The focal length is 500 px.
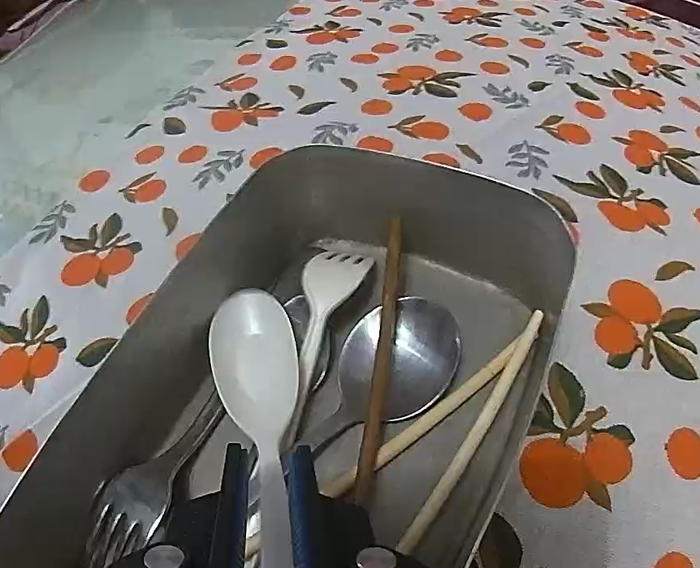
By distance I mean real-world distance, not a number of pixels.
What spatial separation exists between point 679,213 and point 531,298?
125mm

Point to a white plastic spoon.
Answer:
(253,361)

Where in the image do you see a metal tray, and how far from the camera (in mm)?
(529, 215), 170 mm

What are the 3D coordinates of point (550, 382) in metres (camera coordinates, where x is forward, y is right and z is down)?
(0.182, 0.079, 0.036)

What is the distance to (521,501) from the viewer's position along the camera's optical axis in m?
0.155

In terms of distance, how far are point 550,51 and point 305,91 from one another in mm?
201

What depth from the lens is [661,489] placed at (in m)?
0.149

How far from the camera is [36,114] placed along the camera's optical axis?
417 mm

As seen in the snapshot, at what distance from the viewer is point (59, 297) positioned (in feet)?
0.776

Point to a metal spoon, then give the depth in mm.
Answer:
(404, 353), 187 mm

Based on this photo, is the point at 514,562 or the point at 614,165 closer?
the point at 514,562

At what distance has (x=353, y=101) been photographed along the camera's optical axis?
31.8 centimetres

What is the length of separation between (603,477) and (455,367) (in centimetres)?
7.1

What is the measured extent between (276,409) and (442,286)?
9.0cm

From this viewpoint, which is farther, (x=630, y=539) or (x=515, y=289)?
(x=515, y=289)

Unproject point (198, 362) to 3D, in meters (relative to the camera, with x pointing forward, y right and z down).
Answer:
(0.187, -0.059, 0.030)

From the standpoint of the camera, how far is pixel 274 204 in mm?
203

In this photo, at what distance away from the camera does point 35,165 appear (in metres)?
0.346

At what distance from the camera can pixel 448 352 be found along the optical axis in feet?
0.604

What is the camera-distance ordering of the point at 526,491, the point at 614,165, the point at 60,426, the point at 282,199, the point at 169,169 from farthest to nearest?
the point at 169,169
the point at 614,165
the point at 282,199
the point at 526,491
the point at 60,426
